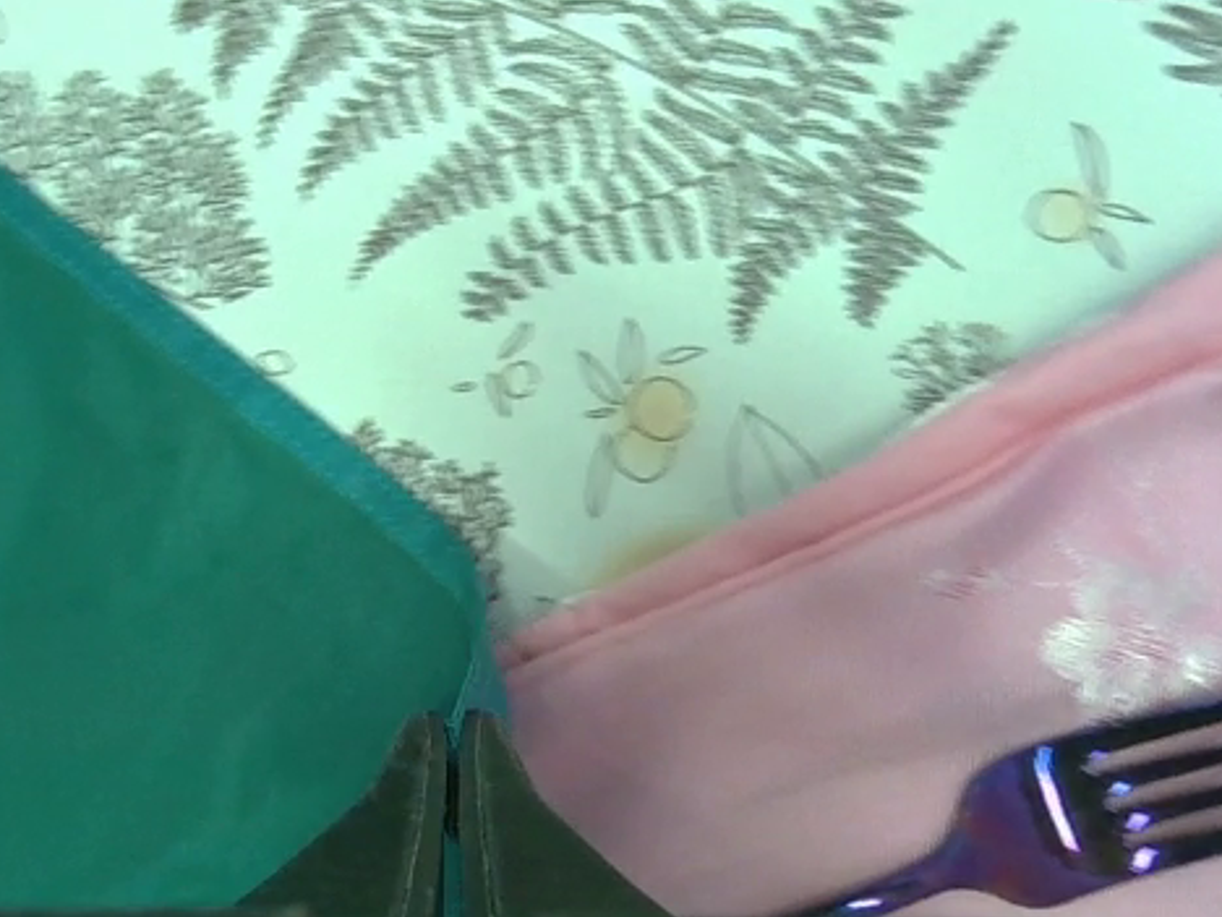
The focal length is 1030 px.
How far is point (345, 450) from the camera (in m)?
0.181
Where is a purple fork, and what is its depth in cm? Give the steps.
Pixel: (1053, 826)
Opposite edges: (1029, 748), (1071, 896)
Apparent size = √((1071 − 1029)² + (896 − 748)²) = 154 px
Physical size ≈ 2.3 cm
Distance from the camera = focal length × physical size ÷ apparent size = 1030 × 2.3 ÷ 154 = 15.4 cm
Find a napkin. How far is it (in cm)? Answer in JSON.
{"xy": [758, 722], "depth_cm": 16.1}
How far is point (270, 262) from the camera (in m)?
0.185
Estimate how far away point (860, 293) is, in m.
0.163
